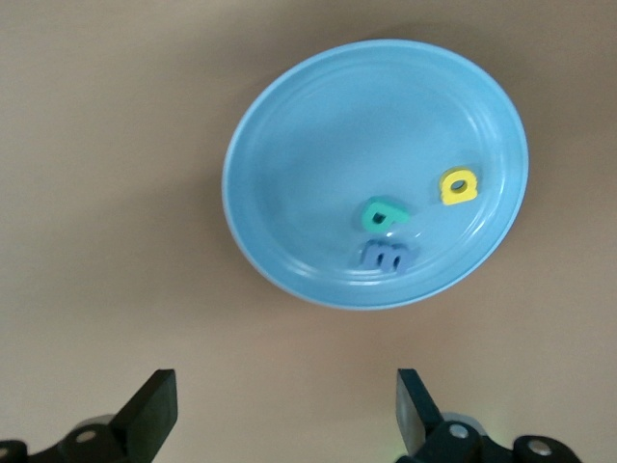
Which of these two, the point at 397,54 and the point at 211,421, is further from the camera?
the point at 211,421

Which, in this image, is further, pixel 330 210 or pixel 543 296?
pixel 543 296

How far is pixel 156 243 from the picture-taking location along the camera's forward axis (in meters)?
0.301

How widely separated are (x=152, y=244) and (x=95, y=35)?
15.0 cm

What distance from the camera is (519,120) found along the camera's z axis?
21.8cm

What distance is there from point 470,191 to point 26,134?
12.07 inches

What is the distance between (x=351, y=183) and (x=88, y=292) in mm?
253

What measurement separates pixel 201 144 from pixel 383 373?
0.948ft

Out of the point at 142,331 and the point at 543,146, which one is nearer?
the point at 543,146

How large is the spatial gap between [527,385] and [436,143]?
1.011 ft

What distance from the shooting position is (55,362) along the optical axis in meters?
0.385

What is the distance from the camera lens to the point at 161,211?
0.284 meters

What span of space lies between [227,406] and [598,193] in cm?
41.2

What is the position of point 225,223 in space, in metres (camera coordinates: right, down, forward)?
(-0.067, -0.010, 0.289)

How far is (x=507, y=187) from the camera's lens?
25.1 centimetres

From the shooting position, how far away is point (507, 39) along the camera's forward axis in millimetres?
217

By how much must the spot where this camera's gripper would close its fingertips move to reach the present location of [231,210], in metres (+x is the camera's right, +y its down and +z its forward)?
(-0.044, -0.079, 0.091)

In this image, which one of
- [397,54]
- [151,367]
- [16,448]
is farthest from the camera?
[151,367]

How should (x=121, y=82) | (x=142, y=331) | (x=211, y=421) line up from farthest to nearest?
(x=211, y=421) → (x=142, y=331) → (x=121, y=82)

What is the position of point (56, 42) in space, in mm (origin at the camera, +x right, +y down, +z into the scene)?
(-152, -115, 220)

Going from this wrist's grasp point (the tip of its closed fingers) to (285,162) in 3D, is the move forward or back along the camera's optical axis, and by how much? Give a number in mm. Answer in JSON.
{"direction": "forward", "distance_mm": 92}

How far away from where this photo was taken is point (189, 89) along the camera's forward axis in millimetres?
234

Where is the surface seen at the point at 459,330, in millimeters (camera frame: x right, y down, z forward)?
(140, 90, 353)

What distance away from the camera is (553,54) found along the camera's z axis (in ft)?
0.726

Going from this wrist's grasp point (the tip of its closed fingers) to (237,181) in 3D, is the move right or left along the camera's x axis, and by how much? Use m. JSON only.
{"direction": "left", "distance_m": 0.039}

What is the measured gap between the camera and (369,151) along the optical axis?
0.828 ft

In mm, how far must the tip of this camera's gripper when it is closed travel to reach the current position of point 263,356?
223
